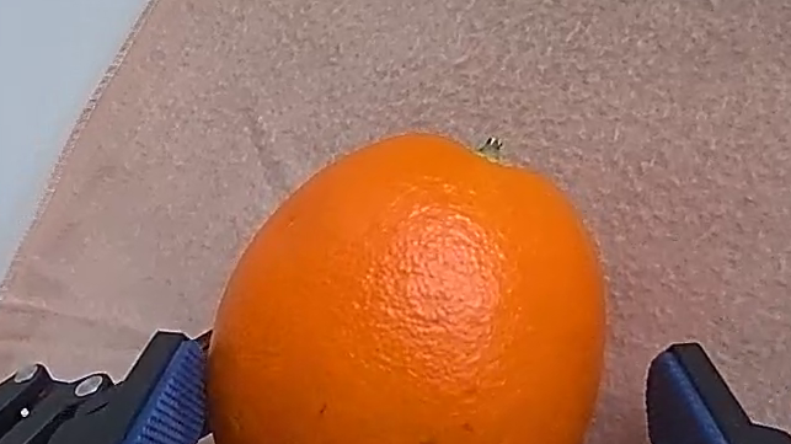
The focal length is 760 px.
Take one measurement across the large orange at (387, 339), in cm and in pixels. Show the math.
Actual span: about 6.1 cm
Edge pixels: (209, 378), (602, 294)
Apparent span = sqrt((602 - 209)^2 + (378 - 294)^2) = 402 px
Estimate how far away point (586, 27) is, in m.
0.159
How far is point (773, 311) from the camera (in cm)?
11.9
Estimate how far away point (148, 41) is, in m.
0.237
